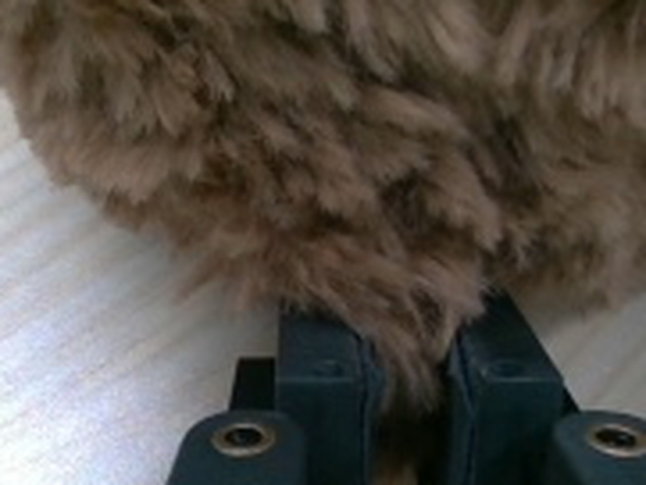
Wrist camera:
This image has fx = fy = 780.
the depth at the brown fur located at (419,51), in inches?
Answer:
2.7
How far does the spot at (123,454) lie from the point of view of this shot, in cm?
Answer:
10.9
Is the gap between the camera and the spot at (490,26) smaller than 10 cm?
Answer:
yes
